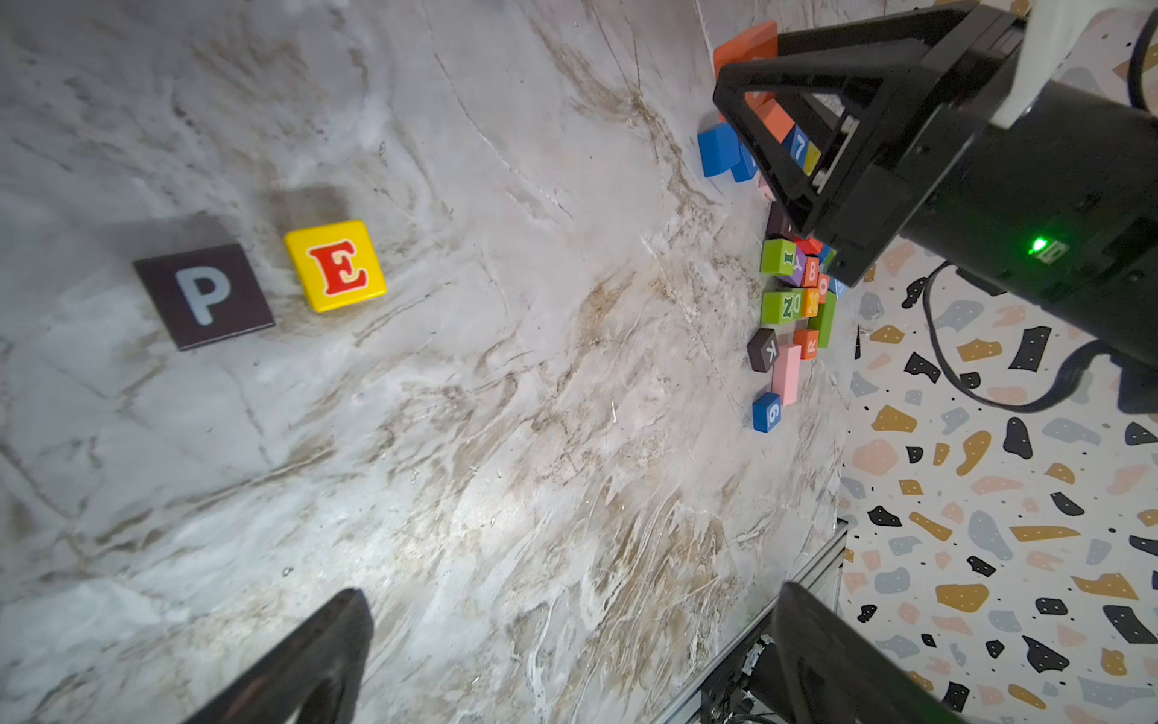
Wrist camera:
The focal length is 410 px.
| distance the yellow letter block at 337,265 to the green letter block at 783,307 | 15 in |
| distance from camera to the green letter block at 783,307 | 15 in |
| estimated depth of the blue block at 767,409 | 16 in |
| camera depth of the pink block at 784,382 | 17 in |
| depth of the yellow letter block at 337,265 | 6 in |
